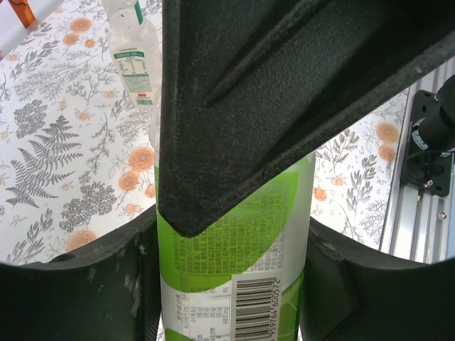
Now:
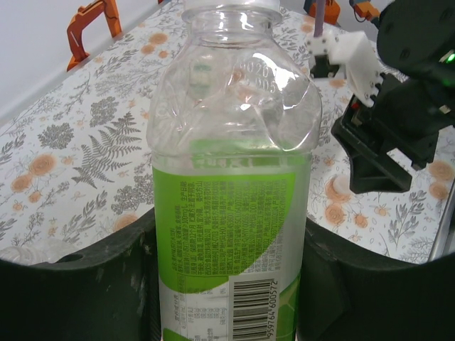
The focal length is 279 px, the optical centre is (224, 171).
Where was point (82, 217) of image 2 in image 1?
[27, 243]
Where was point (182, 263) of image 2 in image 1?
moved
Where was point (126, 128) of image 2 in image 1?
[62, 134]
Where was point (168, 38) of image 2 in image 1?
[92, 23]
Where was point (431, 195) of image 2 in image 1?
[381, 157]
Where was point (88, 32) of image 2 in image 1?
out of view
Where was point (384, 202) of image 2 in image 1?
[339, 172]
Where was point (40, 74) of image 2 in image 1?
out of view
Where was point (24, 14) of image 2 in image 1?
out of view
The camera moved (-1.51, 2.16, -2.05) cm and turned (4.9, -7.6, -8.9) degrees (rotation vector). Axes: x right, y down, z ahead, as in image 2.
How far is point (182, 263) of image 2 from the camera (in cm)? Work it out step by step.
In image 1: it moved, so can't triangulate
Depth by eye ≈ 8.3 cm
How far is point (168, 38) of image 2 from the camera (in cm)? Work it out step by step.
In image 1: (92, 23)
Lens distortion: small
Without the rotation = (92, 23) rotated by (-4.9, 7.6, 8.9) degrees = (159, 44)
Shift in x = 159 - 168 = -9 px, too small to triangulate
Depth by eye ≈ 62.1 cm
